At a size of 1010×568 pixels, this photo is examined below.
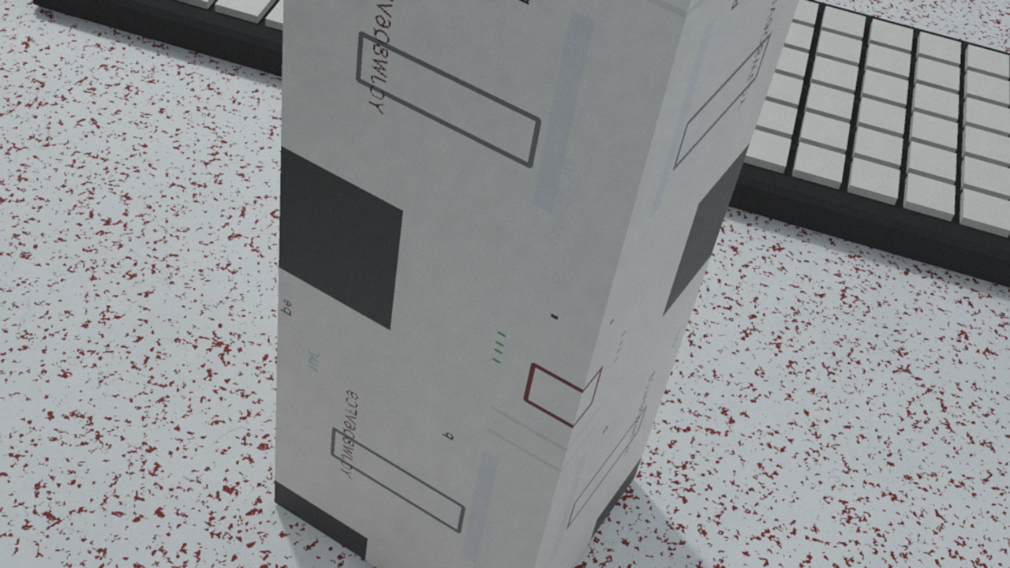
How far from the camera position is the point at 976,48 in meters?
0.50

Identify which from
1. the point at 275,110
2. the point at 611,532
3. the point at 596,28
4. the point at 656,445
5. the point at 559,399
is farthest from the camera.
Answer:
the point at 275,110

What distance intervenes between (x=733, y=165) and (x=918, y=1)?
1.102ft

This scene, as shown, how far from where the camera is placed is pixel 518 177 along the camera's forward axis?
21.5 centimetres

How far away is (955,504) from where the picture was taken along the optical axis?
356 mm

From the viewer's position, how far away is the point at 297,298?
0.882ft

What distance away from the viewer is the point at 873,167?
434 millimetres

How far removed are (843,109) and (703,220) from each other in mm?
217

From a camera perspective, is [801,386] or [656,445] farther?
[801,386]

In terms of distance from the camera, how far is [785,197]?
42.4cm

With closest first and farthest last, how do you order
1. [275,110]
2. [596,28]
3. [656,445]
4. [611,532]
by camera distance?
[596,28], [611,532], [656,445], [275,110]

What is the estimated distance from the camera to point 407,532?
11.72 inches

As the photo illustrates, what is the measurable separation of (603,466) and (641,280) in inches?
2.85

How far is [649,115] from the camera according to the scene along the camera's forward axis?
0.634 ft

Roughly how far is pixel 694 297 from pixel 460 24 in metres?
0.11

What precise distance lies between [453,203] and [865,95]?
0.928 ft

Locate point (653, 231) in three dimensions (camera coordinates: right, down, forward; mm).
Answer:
(26, -9, 226)

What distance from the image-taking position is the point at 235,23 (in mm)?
448

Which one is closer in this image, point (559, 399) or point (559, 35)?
point (559, 35)

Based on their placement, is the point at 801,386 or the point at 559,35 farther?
the point at 801,386

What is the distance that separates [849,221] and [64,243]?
9.82 inches

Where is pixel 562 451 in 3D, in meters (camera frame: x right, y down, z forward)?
(0.011, 0.033, 0.250)

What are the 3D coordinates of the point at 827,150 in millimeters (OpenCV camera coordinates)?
(110, -46, 437)
